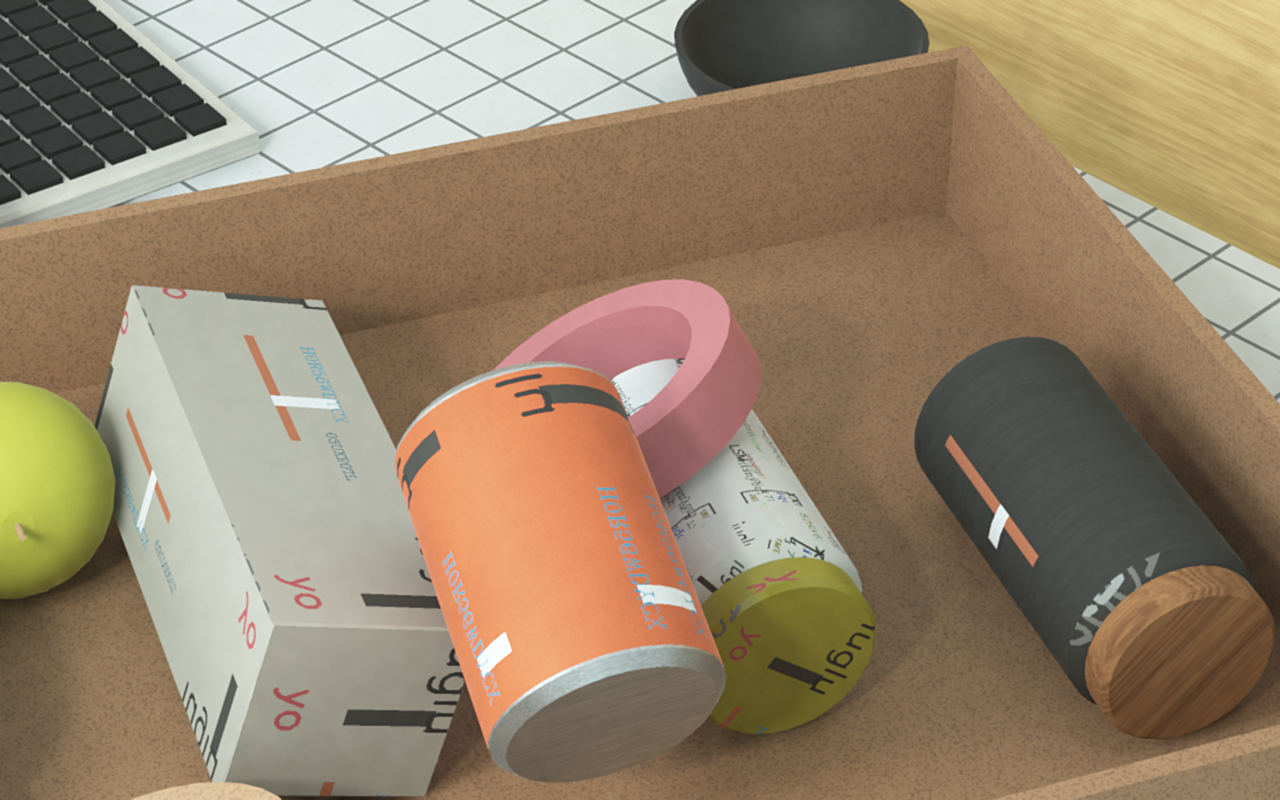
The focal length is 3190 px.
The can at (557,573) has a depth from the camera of 92.9cm.
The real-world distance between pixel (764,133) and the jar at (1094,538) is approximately 27.7cm.
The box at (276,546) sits 99.6cm from the camera.
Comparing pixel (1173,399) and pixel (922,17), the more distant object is pixel (922,17).
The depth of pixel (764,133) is 124.5cm.
